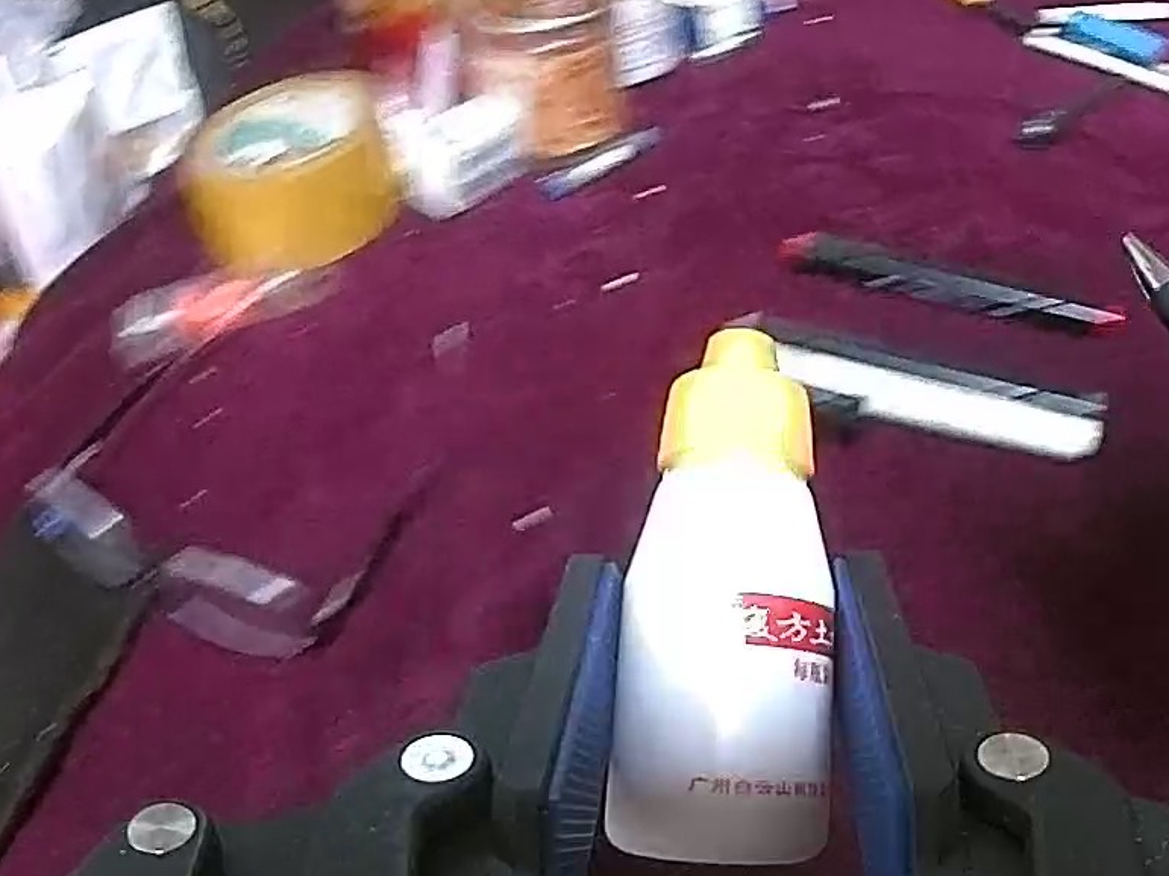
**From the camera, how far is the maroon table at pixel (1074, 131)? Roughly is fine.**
Somewhere near 52 cm.

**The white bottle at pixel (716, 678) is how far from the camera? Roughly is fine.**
It's about 10 cm away.

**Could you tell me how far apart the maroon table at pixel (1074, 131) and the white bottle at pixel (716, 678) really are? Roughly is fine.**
About 49 cm apart.

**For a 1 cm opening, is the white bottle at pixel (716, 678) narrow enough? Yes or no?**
No

